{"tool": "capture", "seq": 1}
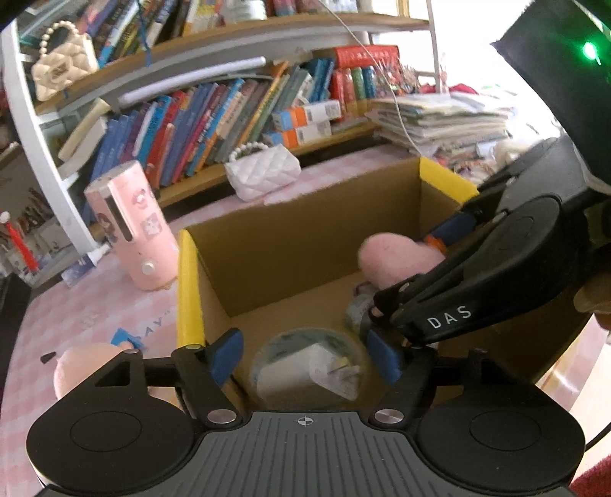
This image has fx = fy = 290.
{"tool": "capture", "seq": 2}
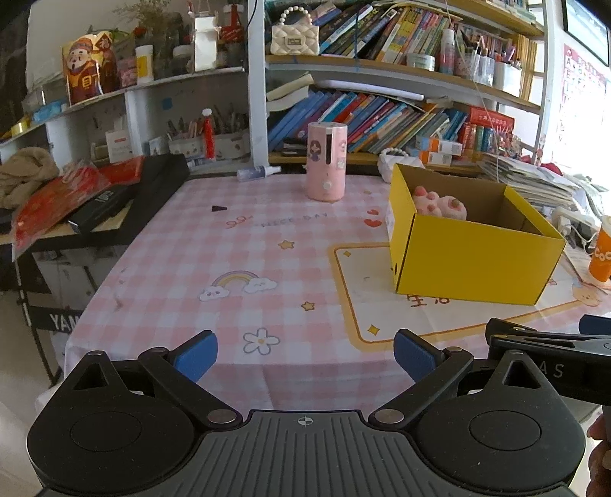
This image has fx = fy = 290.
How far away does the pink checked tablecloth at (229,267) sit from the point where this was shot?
16.0 in
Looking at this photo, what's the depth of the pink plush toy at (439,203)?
17.2 in
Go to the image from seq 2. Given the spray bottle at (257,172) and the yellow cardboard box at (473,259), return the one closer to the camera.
The yellow cardboard box
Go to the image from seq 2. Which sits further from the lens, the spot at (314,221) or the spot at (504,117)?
The spot at (504,117)
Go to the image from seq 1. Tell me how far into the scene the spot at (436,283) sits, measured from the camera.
4.4 in
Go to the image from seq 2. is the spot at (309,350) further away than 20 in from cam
No
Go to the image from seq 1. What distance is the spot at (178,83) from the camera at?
16.6 in
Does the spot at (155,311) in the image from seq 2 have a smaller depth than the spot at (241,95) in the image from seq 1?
Yes
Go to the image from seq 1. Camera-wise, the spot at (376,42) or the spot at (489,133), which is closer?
The spot at (489,133)
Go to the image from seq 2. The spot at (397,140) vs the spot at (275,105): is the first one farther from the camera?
Yes
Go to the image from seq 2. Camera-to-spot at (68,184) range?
23.9 in
